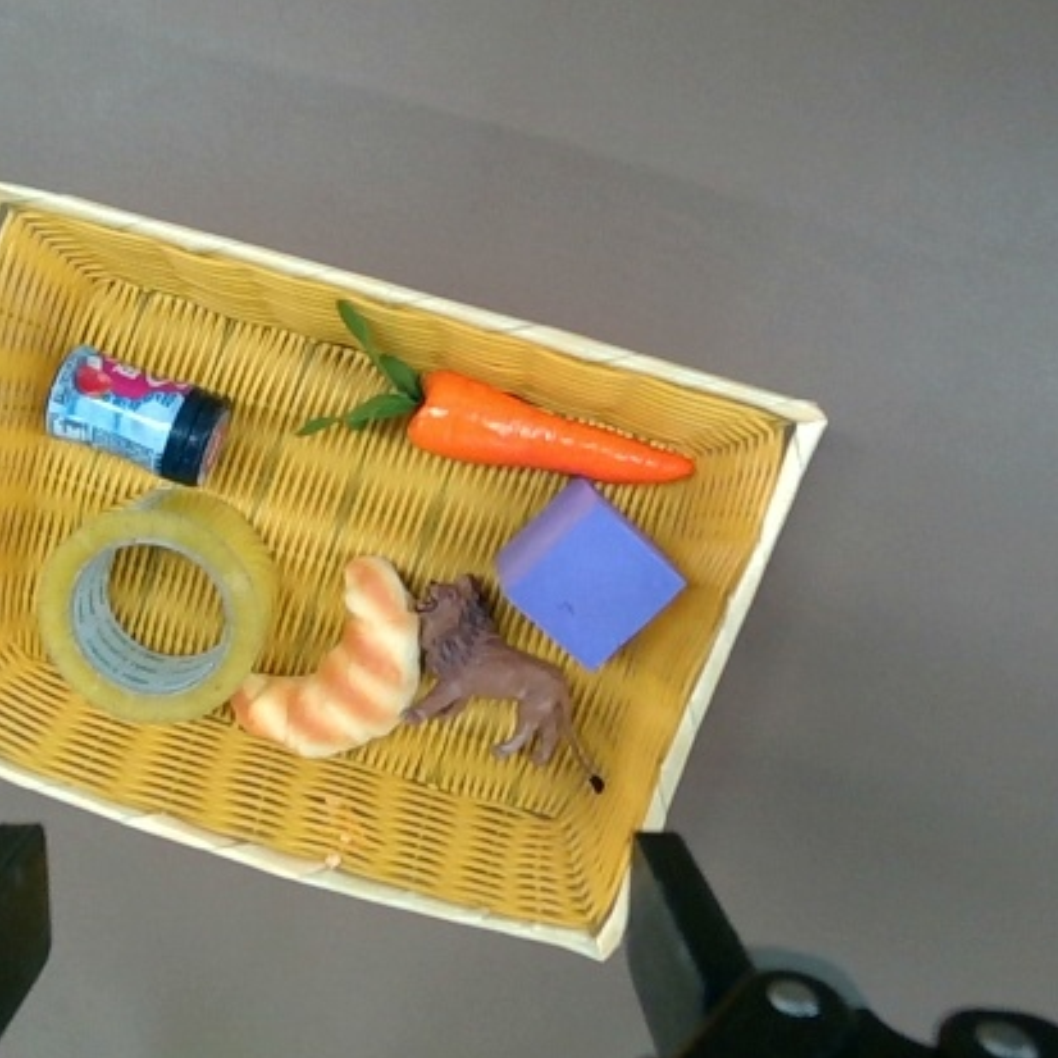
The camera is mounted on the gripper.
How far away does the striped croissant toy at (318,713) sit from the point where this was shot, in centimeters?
51 centimeters, roughly.
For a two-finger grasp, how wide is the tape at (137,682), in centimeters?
Probably around 12 centimeters.
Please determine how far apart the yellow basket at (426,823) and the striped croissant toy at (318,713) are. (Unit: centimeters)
Somewhere around 9 centimeters.
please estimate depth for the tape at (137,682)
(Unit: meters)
That's 0.50 meters.
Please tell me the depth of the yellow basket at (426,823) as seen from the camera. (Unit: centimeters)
The yellow basket at (426,823) sits about 53 centimeters away.
